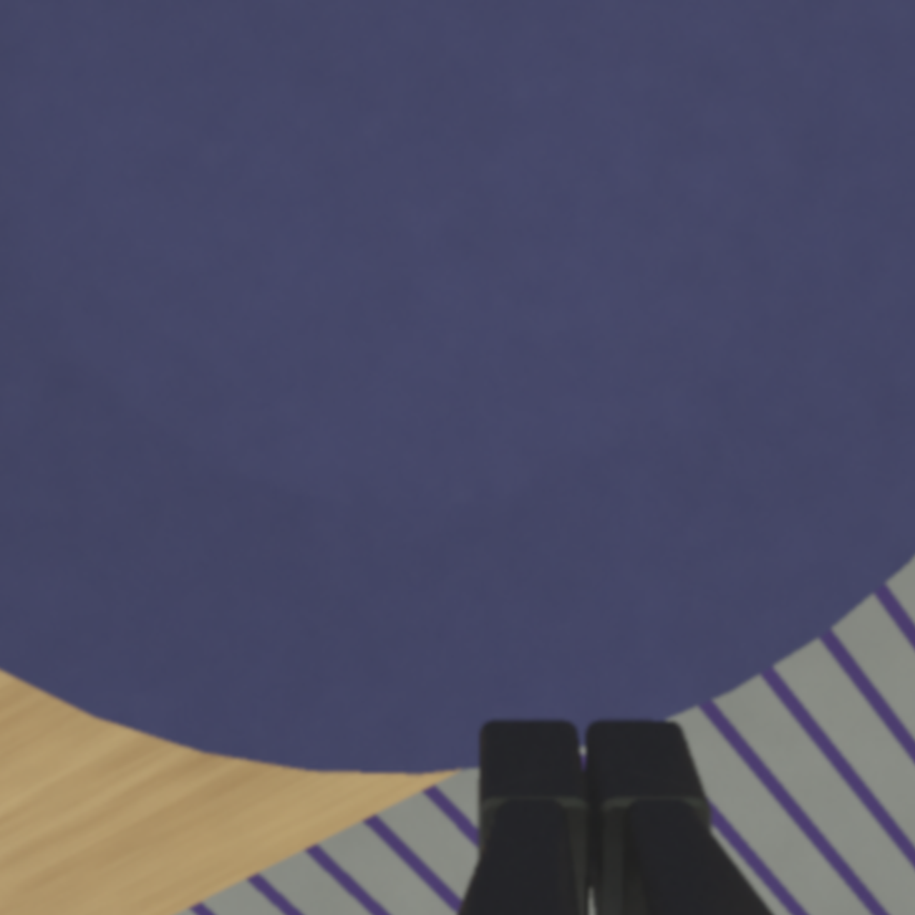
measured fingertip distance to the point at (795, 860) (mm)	167
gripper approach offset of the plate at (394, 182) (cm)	8.3
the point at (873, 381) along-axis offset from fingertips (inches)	3.4
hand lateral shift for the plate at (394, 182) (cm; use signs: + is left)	+2.8
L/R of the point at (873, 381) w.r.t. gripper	right
